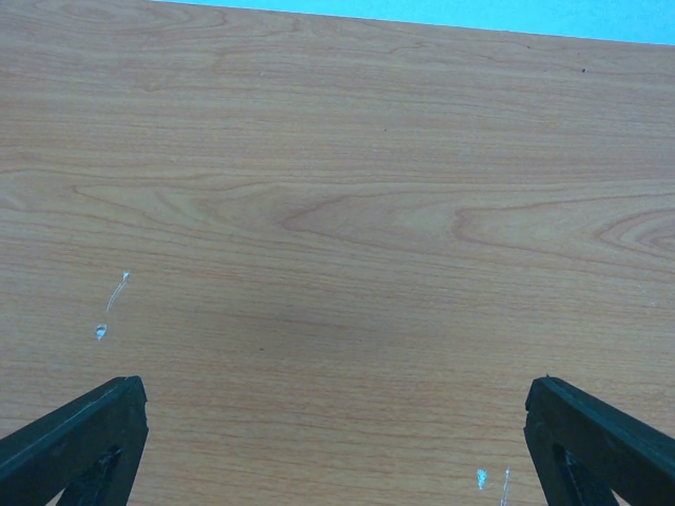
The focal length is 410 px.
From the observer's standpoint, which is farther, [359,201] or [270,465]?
[359,201]

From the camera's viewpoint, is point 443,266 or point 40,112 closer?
point 443,266

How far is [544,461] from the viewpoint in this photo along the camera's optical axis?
0.087 metres

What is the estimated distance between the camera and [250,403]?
0.203 metres

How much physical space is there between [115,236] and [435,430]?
0.207 meters

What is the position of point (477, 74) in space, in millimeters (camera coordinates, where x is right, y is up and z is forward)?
(112, 142, 321)

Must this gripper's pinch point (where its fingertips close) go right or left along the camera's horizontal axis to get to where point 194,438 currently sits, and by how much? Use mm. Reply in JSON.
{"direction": "left", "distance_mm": 67}

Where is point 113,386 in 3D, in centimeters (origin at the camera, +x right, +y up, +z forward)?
(-4.6, -2.7, 8.5)

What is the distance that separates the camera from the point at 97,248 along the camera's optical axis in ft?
0.781

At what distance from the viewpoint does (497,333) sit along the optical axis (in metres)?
0.225

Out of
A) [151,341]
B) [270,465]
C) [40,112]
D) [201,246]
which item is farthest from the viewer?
[40,112]

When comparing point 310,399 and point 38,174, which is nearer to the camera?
point 310,399

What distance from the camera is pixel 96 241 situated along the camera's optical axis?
240 millimetres

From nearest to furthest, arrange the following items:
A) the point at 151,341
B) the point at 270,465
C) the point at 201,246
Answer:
the point at 270,465, the point at 151,341, the point at 201,246

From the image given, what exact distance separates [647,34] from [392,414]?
37.6 centimetres

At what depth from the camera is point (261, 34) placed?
1.087 feet

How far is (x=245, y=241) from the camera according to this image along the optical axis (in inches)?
9.61

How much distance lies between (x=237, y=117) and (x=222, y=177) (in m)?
0.053

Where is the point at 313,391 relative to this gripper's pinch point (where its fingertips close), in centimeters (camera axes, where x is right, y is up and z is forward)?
(-1.1, -3.4, 11.2)

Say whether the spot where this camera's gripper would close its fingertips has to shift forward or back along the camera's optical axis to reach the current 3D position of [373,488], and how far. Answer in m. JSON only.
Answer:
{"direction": "forward", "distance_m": 0.093}

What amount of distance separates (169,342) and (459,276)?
0.164 metres

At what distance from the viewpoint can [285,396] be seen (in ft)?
0.673

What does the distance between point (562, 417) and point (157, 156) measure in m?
0.267

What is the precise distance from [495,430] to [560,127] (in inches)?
8.73

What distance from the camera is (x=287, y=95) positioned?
0.301 metres

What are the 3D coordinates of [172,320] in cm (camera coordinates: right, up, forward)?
(-8.6, -3.5, 22.0)

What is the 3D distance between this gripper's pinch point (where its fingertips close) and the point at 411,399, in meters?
0.125
